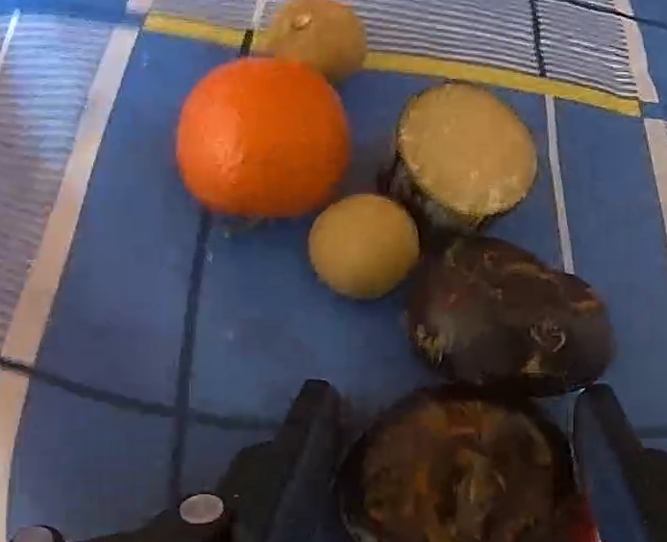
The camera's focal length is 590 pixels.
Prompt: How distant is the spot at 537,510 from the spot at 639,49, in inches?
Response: Approx. 6.8 in.

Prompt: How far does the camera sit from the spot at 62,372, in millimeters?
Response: Approx. 122 mm.

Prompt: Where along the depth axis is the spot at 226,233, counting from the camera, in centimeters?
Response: Approx. 14.1 cm.

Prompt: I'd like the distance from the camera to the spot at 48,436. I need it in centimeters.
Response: Approx. 11.4 cm.

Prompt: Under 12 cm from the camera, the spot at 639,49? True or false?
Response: False.

